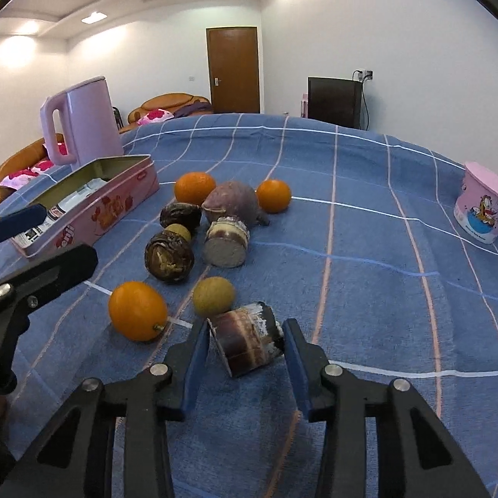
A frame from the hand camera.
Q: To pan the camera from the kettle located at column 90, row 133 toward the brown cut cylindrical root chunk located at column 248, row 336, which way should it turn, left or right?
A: right
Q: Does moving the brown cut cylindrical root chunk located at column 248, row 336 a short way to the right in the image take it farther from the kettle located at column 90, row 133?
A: yes
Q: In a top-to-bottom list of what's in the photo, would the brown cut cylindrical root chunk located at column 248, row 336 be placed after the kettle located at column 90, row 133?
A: yes
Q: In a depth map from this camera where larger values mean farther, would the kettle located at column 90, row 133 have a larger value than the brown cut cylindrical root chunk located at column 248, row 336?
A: yes
